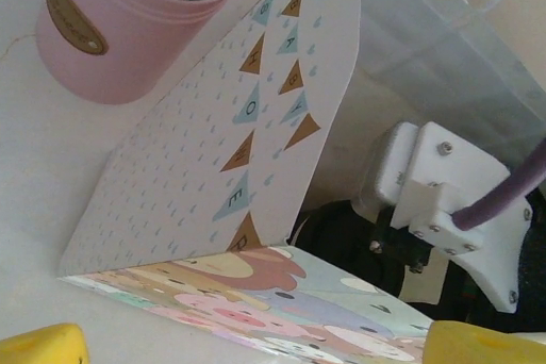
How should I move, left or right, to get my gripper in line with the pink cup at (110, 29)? Left.
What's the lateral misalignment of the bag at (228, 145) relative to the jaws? 0.9 cm to the left.
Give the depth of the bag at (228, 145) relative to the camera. ~14.5 cm.
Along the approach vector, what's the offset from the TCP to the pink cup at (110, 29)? ~19.4 cm.
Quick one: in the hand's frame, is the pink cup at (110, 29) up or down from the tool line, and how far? 5.0 cm up.
